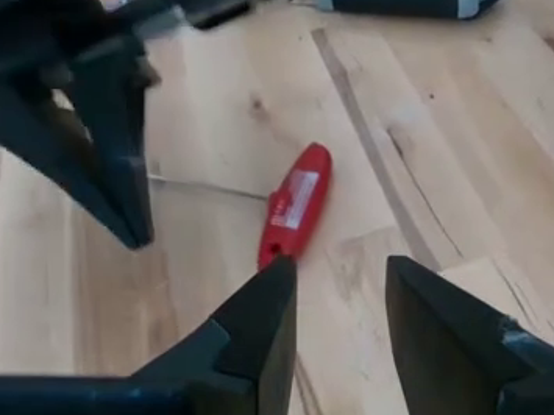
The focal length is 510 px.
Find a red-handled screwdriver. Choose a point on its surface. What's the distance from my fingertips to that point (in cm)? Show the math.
Where the fingertips would meet: at (344, 271), depth ≈ 10.9 cm
Red-handled screwdriver: at (294, 203), depth ≈ 25.8 cm
Forward = object depth - fingertip depth = 25.8 - 10.9 = 14.9 cm
Right of the fingertips ≈ -1.1 cm
Down from the fingertips ≈ -0.9 cm
Straight-line distance = √(forward² + right² + down²) = √(14.9² + (-1.1)² + (-0.9)²) = 15.0 cm
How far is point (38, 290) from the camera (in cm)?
26.9
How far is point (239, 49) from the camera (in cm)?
35.4
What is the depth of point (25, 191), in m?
0.311
